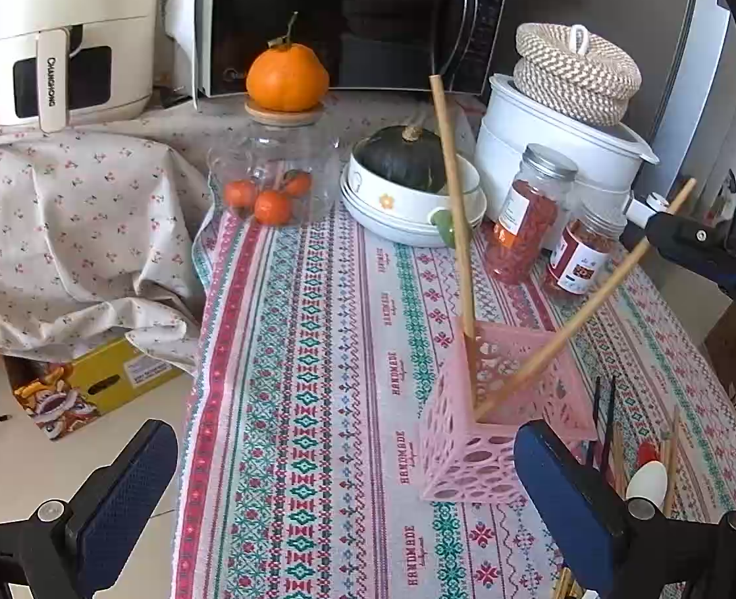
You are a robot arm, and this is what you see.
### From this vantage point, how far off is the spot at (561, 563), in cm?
It's about 21.4 centimetres away.

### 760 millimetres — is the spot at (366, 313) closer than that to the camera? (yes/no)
Yes.

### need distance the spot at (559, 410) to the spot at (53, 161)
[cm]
About 54.3 centimetres, straight-line.

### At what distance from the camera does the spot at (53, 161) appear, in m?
Somewhere near 0.343 metres.

